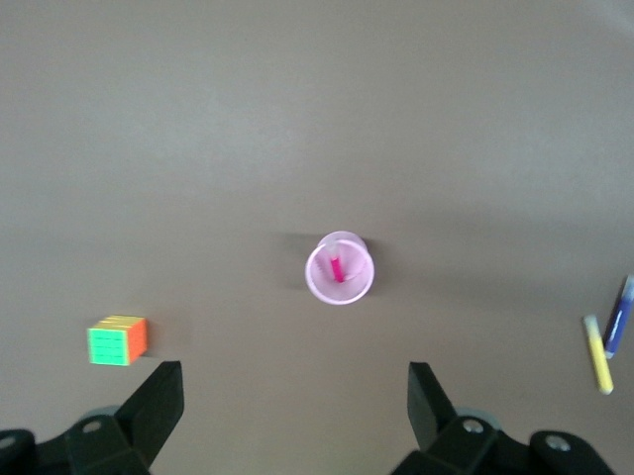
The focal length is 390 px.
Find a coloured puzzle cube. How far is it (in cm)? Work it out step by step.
Position in the image: (118, 339)
Endpoints: (117, 316), (117, 365)
Size in pixels = 365 - 316 = 49 px
Actual size ~ 8.2 cm
Distance from the camera = focal length * actual size / size in pixels = 390 * 8.2 / 49 = 65.3 cm
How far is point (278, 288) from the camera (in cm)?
62.6
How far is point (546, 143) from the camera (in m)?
0.559
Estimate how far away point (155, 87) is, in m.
0.585
